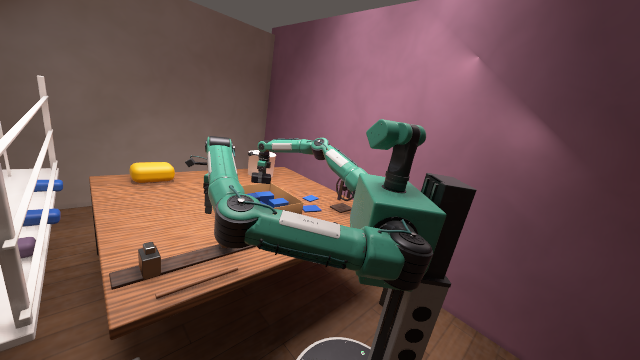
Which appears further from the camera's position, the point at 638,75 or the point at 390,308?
the point at 638,75

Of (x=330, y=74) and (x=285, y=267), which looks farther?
(x=330, y=74)

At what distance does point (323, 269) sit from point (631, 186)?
210.2 centimetres

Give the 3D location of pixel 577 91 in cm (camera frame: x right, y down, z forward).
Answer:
(151.9, -52.2, 141.8)

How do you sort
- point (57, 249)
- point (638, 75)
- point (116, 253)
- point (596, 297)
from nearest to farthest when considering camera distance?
1. point (116, 253)
2. point (638, 75)
3. point (596, 297)
4. point (57, 249)

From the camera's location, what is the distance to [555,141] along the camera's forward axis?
1501 millimetres

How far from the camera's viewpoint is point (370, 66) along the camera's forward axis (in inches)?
94.39

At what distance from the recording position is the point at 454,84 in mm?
1877

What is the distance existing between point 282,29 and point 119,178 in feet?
9.135

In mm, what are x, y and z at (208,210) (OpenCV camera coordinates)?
(-376, 103, 810)

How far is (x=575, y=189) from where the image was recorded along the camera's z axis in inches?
57.29

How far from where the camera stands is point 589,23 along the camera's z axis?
136.5cm

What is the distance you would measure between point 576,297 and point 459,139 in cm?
122.1

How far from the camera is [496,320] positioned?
1.799m

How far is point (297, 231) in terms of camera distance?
516mm

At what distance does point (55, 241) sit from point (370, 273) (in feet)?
9.305

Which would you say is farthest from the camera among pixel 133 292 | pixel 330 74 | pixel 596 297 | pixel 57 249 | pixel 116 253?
pixel 330 74

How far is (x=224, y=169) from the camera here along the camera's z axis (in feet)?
2.117

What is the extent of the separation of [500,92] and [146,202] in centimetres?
245.9

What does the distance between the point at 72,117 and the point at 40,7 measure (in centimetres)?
90.9

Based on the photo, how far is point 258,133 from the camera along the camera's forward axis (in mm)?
3798

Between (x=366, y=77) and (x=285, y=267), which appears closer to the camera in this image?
(x=285, y=267)

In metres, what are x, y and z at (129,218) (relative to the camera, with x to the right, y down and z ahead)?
(-1.024, 0.207, 1.293)
